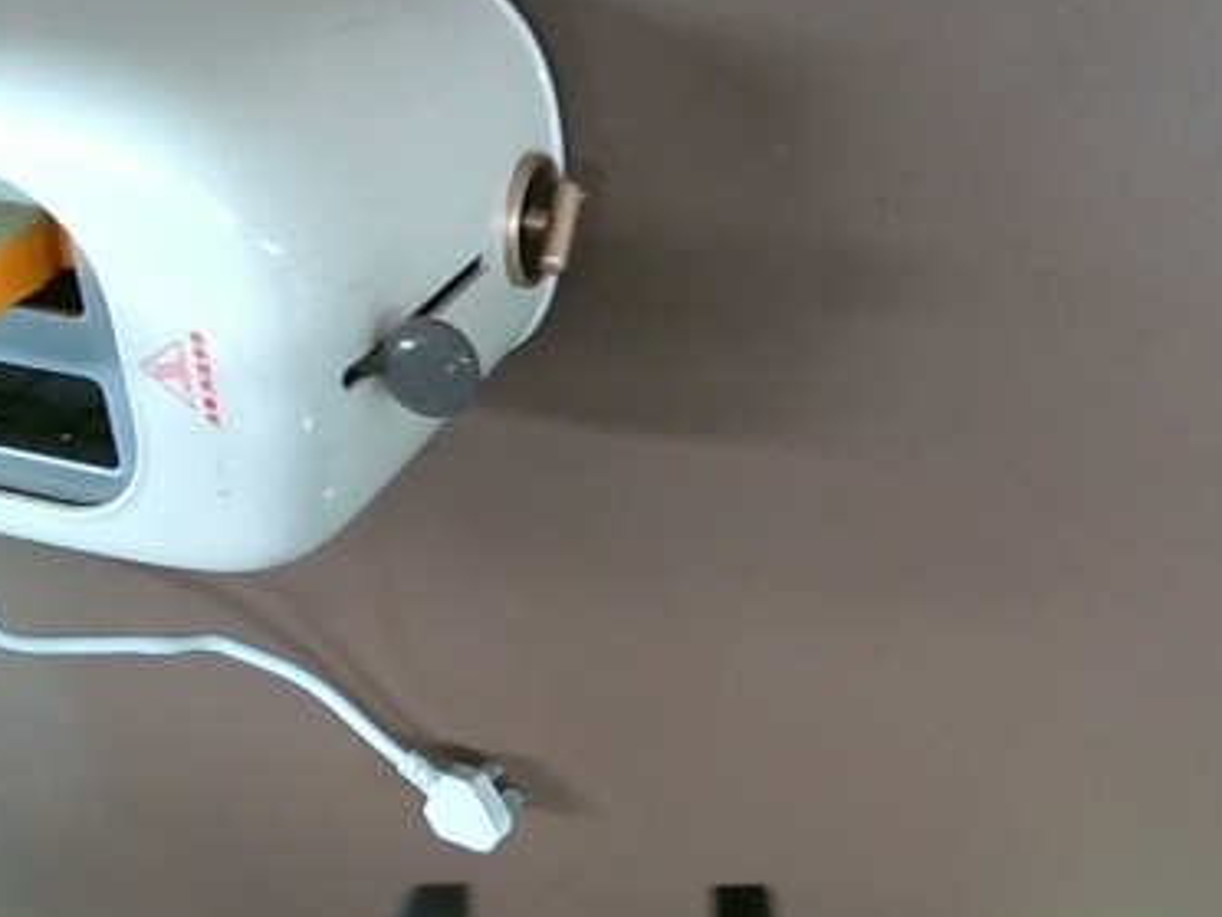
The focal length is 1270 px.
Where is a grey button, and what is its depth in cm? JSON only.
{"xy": [431, 366], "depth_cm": 28.8}
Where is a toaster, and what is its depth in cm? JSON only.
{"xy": [238, 126], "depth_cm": 26.9}
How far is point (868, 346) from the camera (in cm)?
40.9
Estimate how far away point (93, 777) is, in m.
0.664
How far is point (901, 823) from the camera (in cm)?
51.5
